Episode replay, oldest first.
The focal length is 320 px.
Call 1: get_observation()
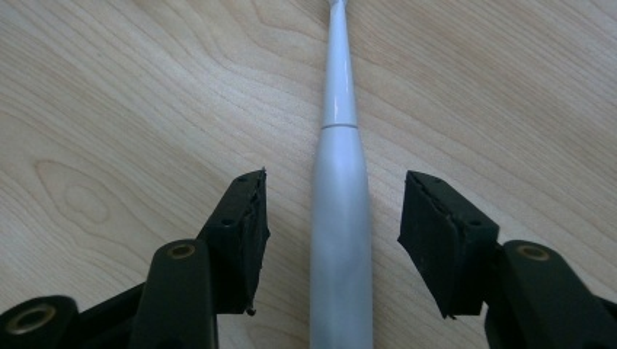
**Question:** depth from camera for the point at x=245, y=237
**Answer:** 76 mm

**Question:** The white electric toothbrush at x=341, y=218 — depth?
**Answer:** 111 mm

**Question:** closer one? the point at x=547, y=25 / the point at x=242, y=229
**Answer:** The point at x=242, y=229

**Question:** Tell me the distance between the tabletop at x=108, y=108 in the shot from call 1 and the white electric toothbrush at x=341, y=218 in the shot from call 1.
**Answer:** 124 mm

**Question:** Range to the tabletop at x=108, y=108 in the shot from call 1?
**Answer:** 151 mm

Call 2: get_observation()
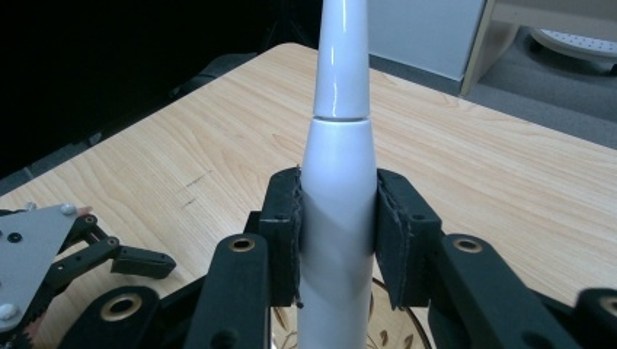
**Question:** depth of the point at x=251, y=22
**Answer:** 1548 mm

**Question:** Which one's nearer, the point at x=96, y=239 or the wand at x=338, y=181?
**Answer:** The wand at x=338, y=181

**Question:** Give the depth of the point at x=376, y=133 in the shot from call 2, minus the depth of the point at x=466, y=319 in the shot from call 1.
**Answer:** 206 mm

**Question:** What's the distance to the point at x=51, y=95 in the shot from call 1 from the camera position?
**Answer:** 152 mm

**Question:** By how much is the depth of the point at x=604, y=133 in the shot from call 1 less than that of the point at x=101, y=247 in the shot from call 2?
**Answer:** 68 mm

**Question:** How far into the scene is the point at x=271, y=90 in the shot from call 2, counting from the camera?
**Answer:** 418 mm

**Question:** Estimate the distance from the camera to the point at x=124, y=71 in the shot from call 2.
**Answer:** 1226 mm

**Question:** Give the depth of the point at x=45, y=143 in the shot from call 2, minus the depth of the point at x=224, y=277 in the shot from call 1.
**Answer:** 1076 mm

